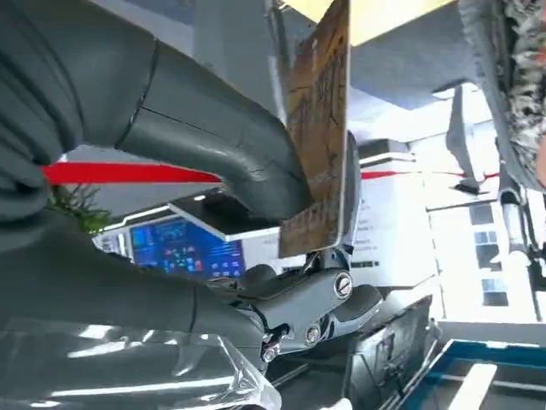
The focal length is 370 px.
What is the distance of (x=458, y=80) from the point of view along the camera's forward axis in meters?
3.206

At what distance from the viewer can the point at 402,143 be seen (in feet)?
18.313

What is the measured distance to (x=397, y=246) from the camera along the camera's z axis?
5.268m

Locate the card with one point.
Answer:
[316, 128]

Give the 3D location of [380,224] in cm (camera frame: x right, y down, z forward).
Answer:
(161.1, 28.5, 537.5)

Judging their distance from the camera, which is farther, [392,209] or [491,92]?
[392,209]

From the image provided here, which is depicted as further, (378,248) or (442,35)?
(378,248)

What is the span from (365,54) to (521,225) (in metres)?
1.443

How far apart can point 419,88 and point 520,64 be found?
2.888 m

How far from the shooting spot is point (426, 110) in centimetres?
403.6

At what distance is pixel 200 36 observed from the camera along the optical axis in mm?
1239

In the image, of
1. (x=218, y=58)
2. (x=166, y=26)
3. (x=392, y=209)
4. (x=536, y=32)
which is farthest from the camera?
(x=392, y=209)

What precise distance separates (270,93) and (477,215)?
482.5cm

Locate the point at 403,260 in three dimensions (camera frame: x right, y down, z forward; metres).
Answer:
(1.908, 0.818, 5.250)

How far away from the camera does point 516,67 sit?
65.8cm

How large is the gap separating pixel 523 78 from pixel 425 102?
3434 millimetres

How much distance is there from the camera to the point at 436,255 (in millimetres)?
5560

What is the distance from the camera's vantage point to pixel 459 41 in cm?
237.7
